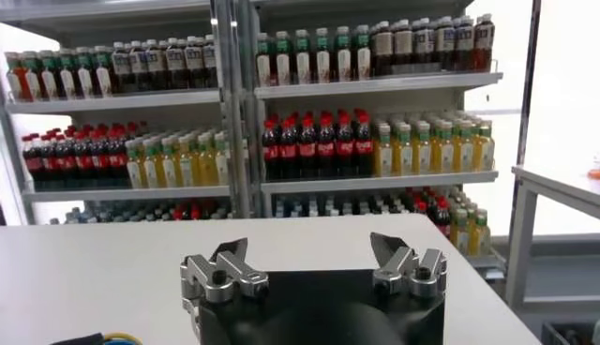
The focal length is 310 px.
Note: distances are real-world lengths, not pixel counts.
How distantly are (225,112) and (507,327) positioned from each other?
0.931 m

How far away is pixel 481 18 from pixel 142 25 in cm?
135.6

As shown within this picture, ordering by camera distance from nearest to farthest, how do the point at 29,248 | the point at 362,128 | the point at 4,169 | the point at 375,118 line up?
the point at 29,248, the point at 362,128, the point at 375,118, the point at 4,169

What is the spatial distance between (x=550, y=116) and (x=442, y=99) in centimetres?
57.4

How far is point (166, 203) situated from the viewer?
1.447m

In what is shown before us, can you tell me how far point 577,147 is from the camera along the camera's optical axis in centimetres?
151.6

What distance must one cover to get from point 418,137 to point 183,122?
106.6 cm

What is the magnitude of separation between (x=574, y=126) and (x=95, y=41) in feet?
7.660

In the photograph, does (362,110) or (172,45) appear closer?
(172,45)

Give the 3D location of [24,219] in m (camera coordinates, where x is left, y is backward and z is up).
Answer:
(1.789, -1.956, -0.296)

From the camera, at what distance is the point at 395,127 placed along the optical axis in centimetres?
115.0

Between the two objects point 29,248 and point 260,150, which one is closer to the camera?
point 29,248

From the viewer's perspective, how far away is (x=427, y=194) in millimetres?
1291

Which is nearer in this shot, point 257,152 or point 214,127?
point 257,152

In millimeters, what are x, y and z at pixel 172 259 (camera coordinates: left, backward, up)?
(220, -516, -144)

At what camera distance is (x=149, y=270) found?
483mm

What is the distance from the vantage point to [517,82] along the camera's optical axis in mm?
1408

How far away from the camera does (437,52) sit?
109.6cm

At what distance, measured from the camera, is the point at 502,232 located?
1599 mm

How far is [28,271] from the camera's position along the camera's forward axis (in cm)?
49.9

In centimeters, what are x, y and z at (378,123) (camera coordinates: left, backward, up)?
(-29.3, -120.1, 19.7)

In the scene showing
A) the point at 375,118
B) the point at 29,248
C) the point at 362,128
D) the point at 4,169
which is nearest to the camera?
the point at 29,248

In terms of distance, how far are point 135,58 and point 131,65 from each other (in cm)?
3.1
